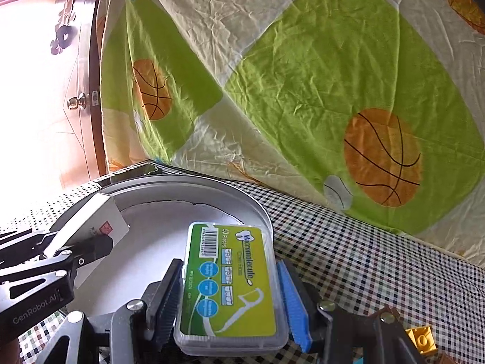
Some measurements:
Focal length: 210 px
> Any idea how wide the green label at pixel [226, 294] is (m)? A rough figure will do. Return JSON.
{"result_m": 0.04}
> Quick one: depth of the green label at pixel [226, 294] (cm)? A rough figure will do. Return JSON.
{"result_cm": 9}
